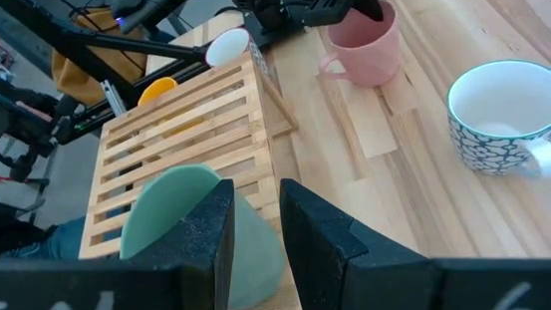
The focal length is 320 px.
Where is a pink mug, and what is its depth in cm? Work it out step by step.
Position in the image: (366, 52)
Edges: (328, 34), (400, 48)
Apparent size = √((400 - 328)² + (48 - 34)²) = 73 px
Real size ≈ 9.8 cm
Distance from the camera = focal length × real size / apparent size = 320 × 9.8 / 73 = 43.0 cm
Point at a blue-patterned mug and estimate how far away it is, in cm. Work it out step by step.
Position in the image: (498, 99)
Edges: (499, 61), (499, 174)
Apparent size = 174 - 61 = 113 px
Real size ≈ 11.7 cm
Distance from the camera = focal length × real size / apparent size = 320 × 11.7 / 113 = 33.1 cm
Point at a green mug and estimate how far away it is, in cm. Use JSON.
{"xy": [177, 189], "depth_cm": 22.6}
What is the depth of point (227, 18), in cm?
76.4
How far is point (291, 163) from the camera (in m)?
0.485
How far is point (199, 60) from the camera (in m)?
0.665
